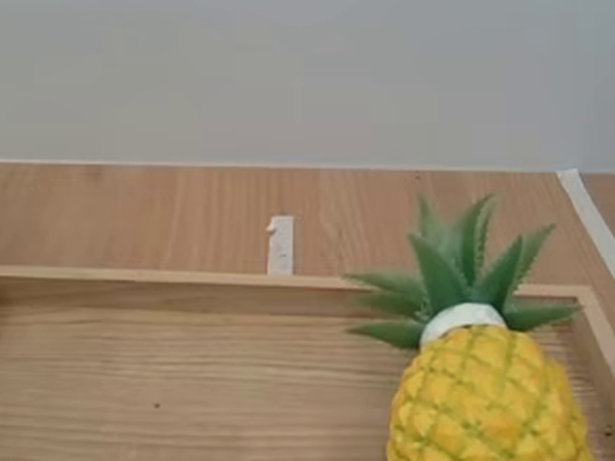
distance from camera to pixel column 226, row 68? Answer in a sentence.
Along the camera's viewing axis, pixel column 226, row 68 is 456 millimetres out.
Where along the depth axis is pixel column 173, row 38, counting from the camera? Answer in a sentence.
In camera coordinates, pixel column 173, row 38 has a depth of 447 millimetres.
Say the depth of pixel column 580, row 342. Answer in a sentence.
From the lens, pixel column 580, row 342 is about 333 millimetres away.
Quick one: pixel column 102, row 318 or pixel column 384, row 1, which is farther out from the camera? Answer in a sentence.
Between pixel column 384, row 1 and pixel column 102, row 318, the greater distance from the camera belongs to pixel column 384, row 1.
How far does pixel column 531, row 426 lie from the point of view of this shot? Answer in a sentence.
In this image, the depth of pixel column 531, row 426 is roughly 219 millimetres.
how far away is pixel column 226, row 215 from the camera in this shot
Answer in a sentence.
In camera coordinates, pixel column 226, row 215 has a depth of 436 millimetres.
